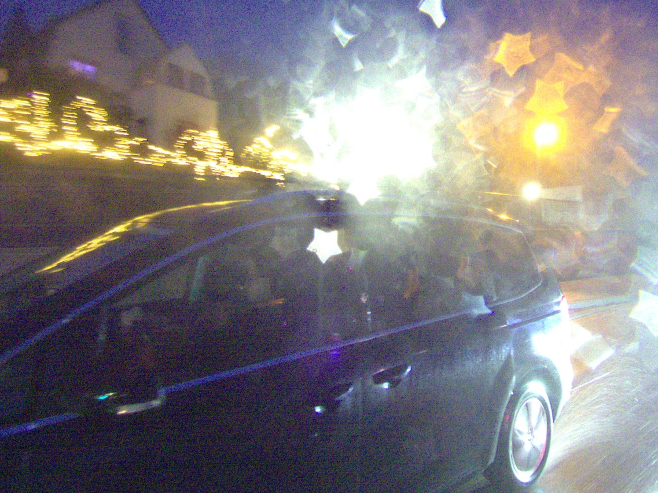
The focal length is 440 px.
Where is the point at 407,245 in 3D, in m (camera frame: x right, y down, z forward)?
(0.39, -0.01, 2.15)

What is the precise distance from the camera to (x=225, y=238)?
1.60 m

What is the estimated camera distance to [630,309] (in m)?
8.82

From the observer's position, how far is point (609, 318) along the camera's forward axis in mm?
7924

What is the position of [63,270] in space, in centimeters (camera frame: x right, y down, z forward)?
(-142, 12, 244)

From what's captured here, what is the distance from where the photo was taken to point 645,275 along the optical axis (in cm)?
1563

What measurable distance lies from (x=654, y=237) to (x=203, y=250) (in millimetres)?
82351

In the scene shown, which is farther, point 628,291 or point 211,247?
point 628,291

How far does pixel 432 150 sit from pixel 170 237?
65.6 metres

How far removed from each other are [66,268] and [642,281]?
15449 mm

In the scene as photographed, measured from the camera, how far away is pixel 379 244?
1960 millimetres

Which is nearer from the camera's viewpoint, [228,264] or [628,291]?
[228,264]

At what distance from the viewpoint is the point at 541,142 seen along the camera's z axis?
14547mm

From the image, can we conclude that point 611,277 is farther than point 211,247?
Yes

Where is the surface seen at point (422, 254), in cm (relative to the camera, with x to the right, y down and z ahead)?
(50, 4, 230)

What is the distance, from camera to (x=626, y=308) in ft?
29.4

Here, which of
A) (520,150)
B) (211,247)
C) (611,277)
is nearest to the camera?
(211,247)

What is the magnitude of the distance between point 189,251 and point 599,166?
5427 cm

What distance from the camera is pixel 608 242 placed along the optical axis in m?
16.4

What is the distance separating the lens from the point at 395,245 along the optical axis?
2.31m

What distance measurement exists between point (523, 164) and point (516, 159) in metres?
1.78

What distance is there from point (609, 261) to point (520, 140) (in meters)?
66.7

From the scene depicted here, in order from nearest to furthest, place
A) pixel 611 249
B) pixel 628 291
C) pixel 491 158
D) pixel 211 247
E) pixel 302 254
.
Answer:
pixel 211 247 → pixel 302 254 → pixel 628 291 → pixel 611 249 → pixel 491 158
